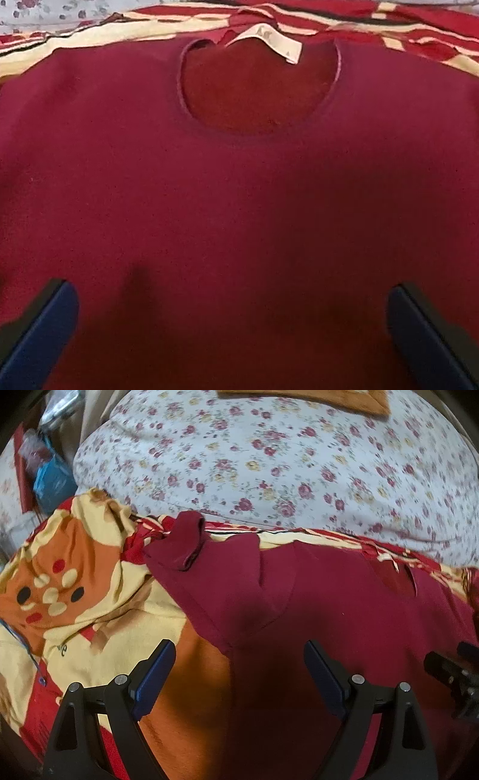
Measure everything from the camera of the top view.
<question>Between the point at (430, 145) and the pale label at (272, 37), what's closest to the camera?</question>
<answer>The point at (430, 145).</answer>
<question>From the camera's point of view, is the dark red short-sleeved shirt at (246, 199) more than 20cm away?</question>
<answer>Nope.</answer>
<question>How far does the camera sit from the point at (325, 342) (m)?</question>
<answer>0.125m.</answer>
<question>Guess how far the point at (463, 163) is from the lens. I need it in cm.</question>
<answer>15.8cm.</answer>
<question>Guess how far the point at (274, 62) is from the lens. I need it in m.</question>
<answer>0.218m.</answer>
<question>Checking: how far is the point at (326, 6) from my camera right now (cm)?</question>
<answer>26.4cm.</answer>
